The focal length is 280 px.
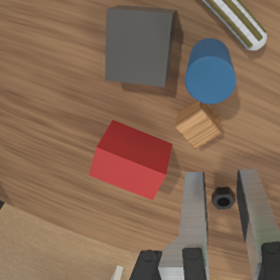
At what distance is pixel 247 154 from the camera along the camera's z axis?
8.47 inches

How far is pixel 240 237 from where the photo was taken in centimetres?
27.3

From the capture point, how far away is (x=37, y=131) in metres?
0.249

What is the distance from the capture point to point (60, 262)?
1.648 meters

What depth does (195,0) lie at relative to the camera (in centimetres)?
16.1

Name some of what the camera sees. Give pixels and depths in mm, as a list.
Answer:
- nut (225, 201): 243 mm
- block (198, 124): 184 mm
- cylinder (210, 72): 136 mm

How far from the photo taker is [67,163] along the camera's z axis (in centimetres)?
26.3

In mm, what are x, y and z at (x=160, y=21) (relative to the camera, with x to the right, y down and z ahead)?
(10, -69, 152)

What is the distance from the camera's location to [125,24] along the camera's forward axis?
15.7cm

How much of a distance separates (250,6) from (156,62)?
0.236 feet

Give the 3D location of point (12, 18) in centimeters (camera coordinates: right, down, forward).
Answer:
(-10.6, -9.6, 19.3)

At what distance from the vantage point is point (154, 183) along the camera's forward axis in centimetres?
20.0
